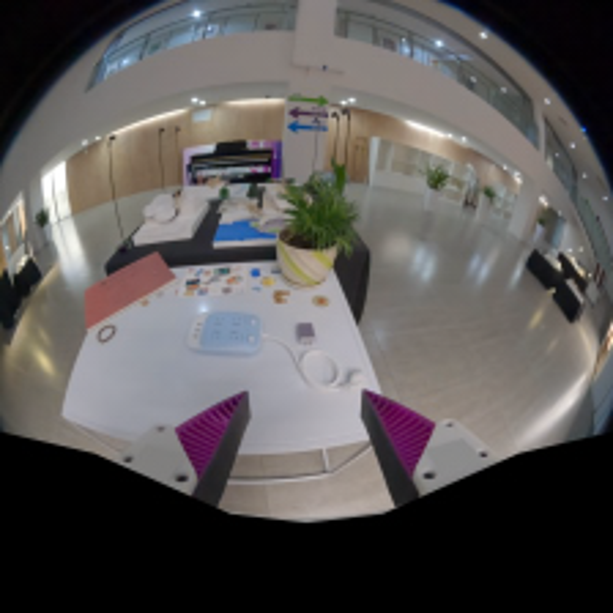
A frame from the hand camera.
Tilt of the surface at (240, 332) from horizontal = 5 deg
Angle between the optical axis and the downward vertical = 49 deg
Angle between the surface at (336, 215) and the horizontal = 63 deg
